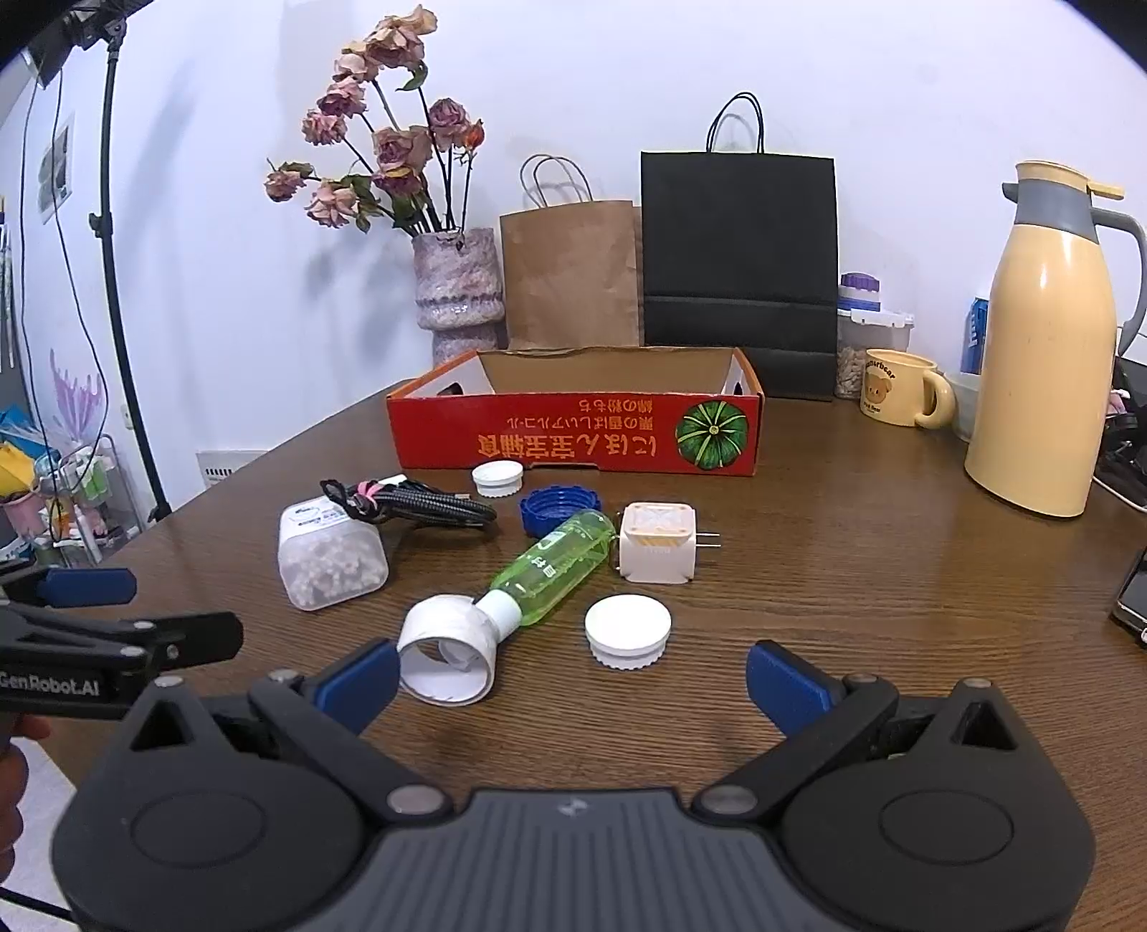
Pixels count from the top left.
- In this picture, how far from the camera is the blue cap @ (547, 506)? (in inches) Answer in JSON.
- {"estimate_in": 14.5}
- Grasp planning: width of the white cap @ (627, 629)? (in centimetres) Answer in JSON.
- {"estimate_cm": 3.8}
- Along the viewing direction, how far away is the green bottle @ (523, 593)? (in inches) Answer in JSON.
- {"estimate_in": 10.2}
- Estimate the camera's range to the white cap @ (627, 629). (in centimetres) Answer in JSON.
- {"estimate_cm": 24.2}
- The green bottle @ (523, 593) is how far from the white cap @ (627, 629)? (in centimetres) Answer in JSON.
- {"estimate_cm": 5.4}
